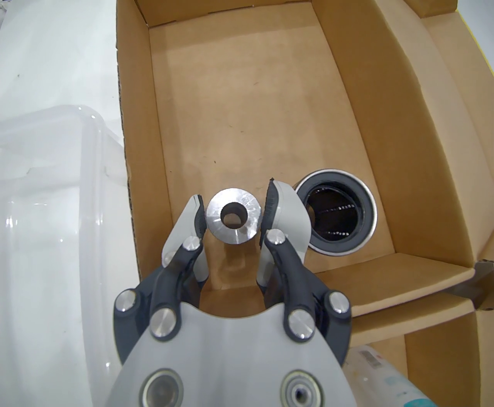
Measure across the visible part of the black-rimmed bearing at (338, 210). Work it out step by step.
Physical size ≈ 5.1 cm
Endpoints: (327, 169), (350, 253)
Size in the image = √((350 − 327)² + (253 − 169)²) = 87 px
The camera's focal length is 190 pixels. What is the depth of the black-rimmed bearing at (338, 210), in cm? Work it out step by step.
Depth = focal length × physical size / size in the image = 190 × 5.1 / 87 = 11.1 cm
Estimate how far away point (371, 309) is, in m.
0.100
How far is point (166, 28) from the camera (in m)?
0.208
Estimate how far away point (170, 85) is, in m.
0.197
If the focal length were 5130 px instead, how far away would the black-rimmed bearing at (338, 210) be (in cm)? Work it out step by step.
Depth = focal length × physical size / size in the image = 5130 × 5.1 / 87 = 300.7 cm
